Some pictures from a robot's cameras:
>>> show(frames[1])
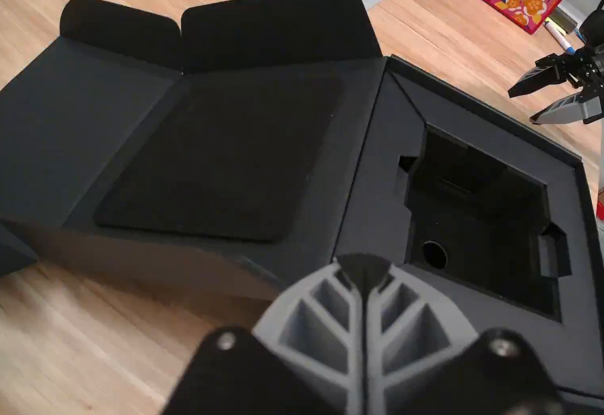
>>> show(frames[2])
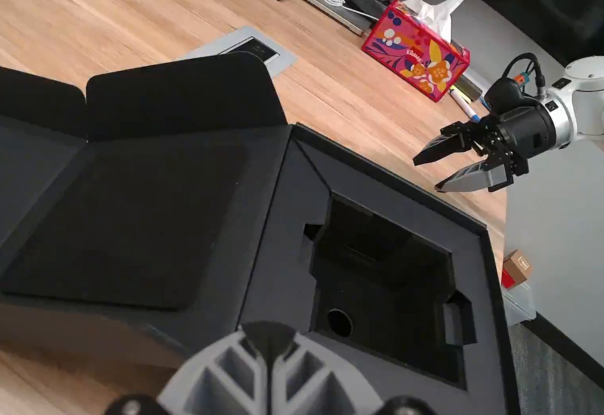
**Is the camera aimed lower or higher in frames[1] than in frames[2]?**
lower

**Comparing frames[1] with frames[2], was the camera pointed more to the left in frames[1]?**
yes

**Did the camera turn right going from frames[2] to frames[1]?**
no

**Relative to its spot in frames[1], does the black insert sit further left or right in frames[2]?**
left

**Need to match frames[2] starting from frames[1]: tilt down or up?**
up

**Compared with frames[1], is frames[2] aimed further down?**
no

